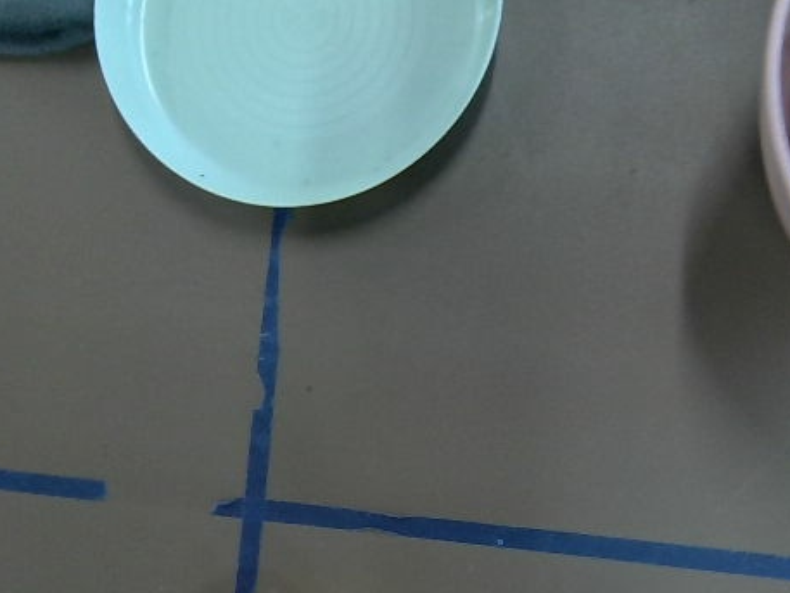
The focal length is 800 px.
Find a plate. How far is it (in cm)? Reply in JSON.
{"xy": [277, 87], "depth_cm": 36.7}
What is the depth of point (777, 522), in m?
0.34
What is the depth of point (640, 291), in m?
0.35
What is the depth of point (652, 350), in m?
0.35
